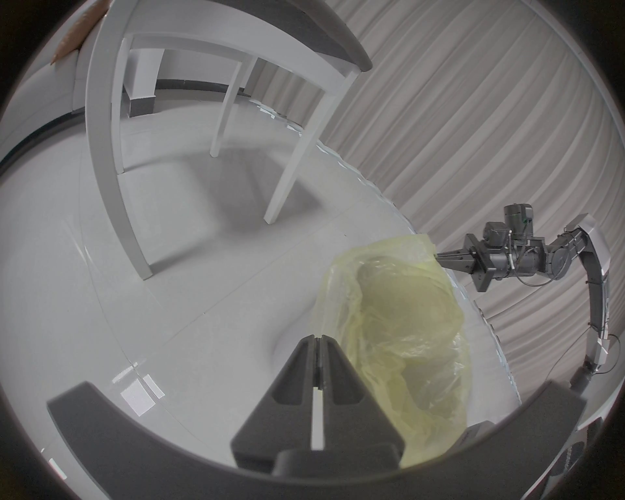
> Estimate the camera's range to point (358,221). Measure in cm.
about 77.5 cm
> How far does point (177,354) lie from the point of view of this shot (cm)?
about 20.3 cm
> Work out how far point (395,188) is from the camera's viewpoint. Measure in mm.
about 1175 mm
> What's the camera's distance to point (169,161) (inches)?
about 16.0 in
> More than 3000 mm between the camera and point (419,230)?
no
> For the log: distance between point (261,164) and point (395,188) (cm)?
about 100.8 cm
